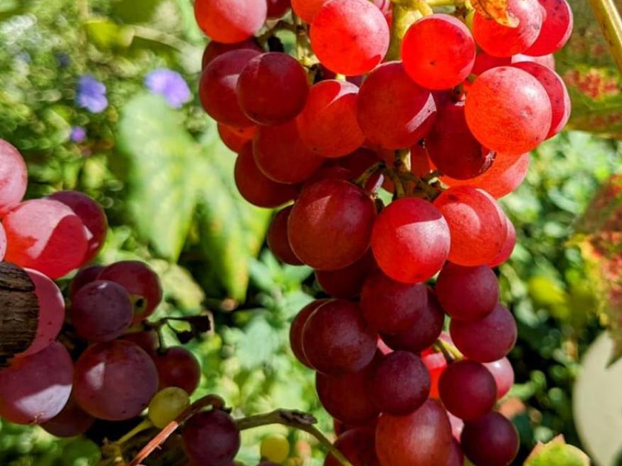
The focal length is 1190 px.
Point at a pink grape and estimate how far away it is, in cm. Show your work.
Position in the image: (331, 224)
Edges: (307, 262), (356, 185)
Size in pixels = √((356 − 307)² + (262 − 185)²) = 91 px
Physical size ≈ 1.8 cm
Distance from the camera = focal length × physical size / size in pixels = 1190 × 1.8 / 91 = 23.5 cm
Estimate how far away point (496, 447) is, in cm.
26.7
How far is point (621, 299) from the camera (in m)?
0.362
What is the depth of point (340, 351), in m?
0.238
